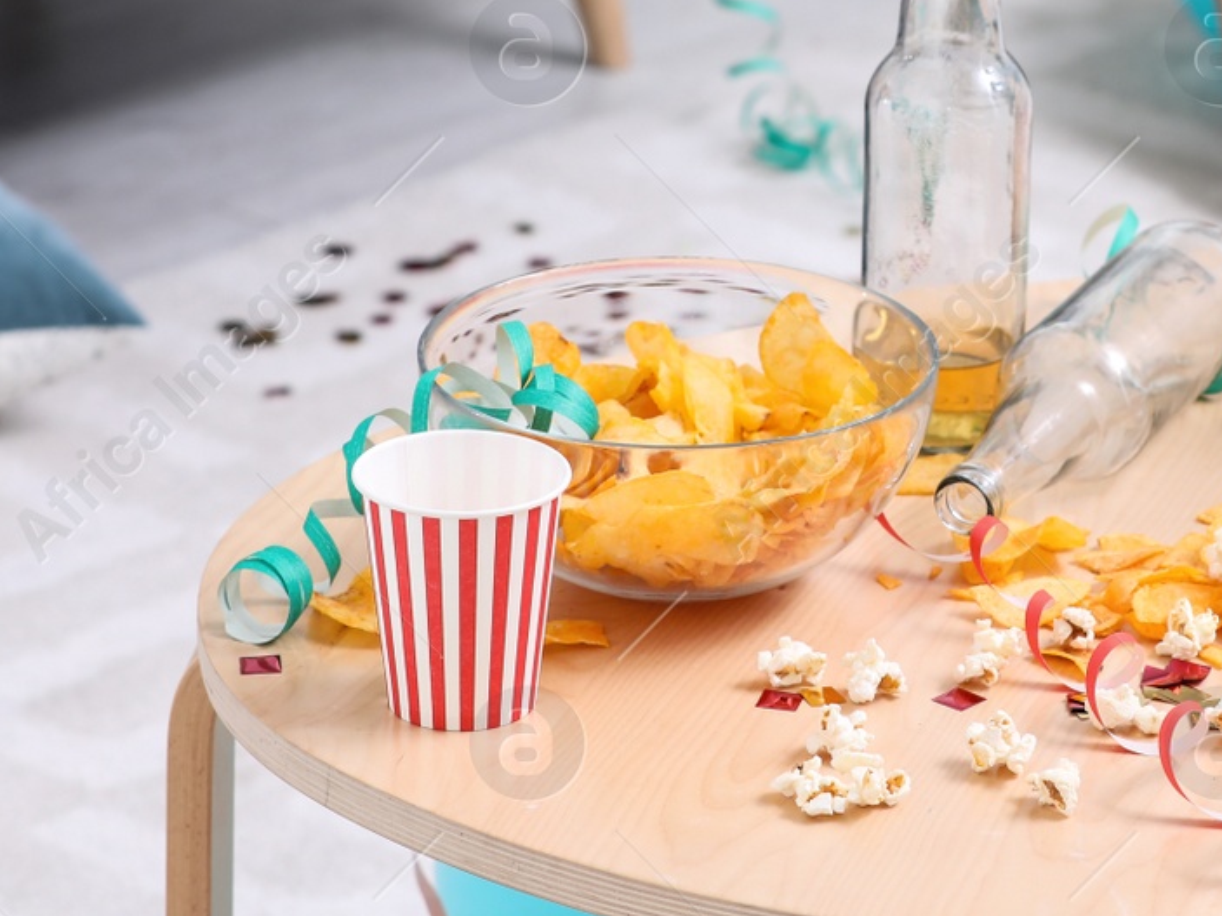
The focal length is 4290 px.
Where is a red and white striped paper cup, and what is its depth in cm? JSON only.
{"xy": [463, 572], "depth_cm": 135.3}
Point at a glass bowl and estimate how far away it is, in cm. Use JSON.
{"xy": [704, 480], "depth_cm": 142.2}
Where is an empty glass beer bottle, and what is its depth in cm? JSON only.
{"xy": [955, 141], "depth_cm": 157.6}
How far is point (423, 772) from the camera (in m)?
1.356
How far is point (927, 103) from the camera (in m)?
1.570
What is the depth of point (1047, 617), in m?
1.439
